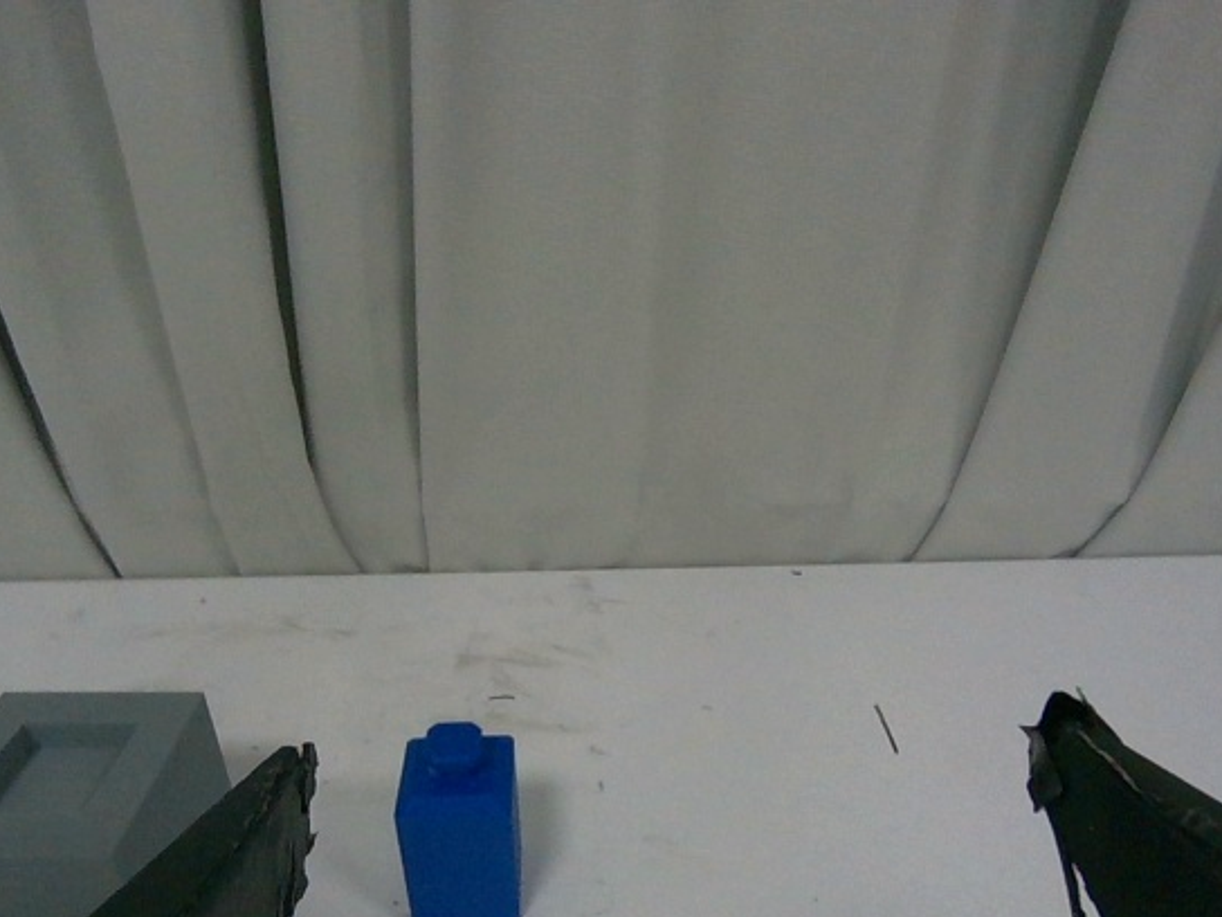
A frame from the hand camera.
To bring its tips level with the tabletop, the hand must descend 26 cm.
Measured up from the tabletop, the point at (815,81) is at 30 cm.
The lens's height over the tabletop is 33 cm.
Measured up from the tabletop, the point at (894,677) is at 0 cm.
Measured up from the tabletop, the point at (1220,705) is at 0 cm.
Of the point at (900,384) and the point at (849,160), the point at (849,160) is higher.
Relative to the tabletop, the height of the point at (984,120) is 29 cm.
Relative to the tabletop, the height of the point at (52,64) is 32 cm.
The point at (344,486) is 8 cm above the tabletop.
